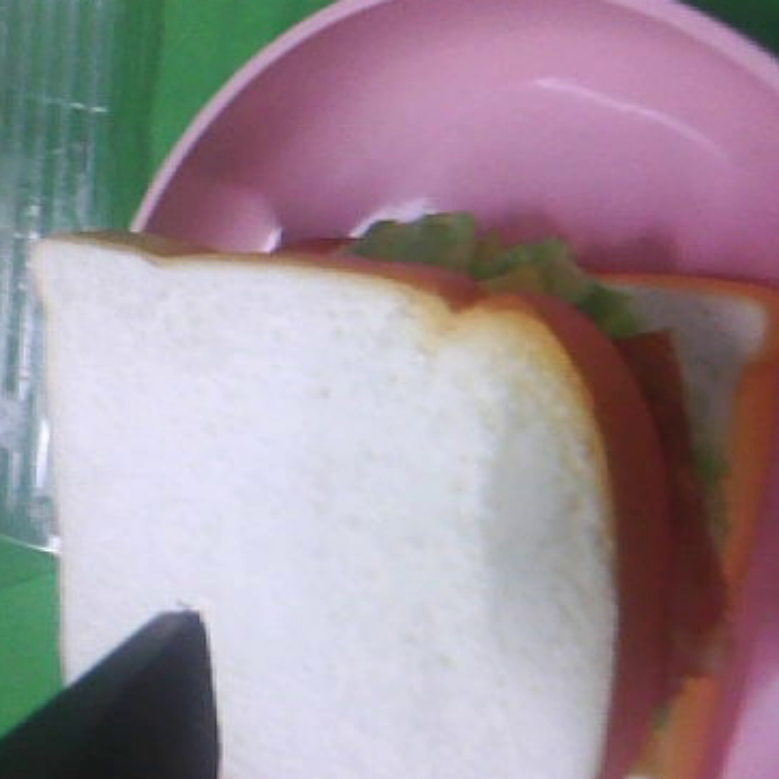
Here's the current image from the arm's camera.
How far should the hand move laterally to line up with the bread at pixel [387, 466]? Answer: 1.9 centimeters left, more or less.
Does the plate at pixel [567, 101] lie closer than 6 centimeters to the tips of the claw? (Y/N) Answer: N
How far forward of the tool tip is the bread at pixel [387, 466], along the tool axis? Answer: Around 5.6 centimeters to go.
